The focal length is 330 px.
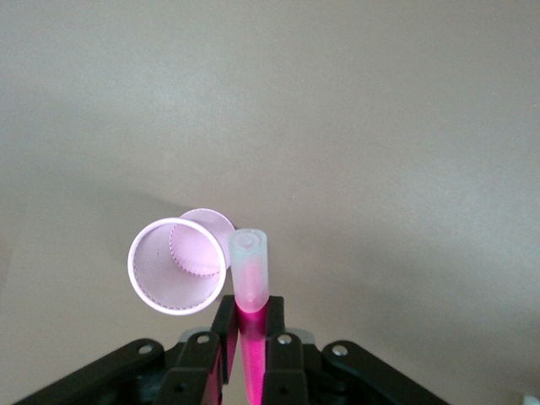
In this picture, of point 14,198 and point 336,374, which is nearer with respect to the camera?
point 336,374

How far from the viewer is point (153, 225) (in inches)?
11.29

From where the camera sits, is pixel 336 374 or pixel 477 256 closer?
pixel 336 374

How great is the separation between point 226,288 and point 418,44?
349 mm

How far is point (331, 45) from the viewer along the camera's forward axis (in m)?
0.355

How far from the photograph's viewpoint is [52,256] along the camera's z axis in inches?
15.59

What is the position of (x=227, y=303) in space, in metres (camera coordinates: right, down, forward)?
(-0.021, 0.045, 0.151)

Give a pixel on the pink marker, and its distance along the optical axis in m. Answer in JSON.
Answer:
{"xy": [250, 291], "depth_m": 0.140}

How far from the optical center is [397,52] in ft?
1.157

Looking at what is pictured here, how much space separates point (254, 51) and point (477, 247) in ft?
1.105

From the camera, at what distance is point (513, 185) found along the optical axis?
36.3 centimetres

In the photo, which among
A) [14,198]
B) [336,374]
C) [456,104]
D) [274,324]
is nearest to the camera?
[336,374]

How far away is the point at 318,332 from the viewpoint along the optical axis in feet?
1.290

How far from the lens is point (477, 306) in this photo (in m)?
0.382

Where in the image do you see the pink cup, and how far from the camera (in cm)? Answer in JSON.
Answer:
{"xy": [173, 274], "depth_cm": 35.4}

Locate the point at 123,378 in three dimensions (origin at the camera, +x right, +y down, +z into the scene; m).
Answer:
(-0.045, 0.052, 0.098)

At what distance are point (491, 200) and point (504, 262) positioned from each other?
7.5 cm

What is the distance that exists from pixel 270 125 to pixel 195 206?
0.127 m

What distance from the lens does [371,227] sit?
37.6 centimetres
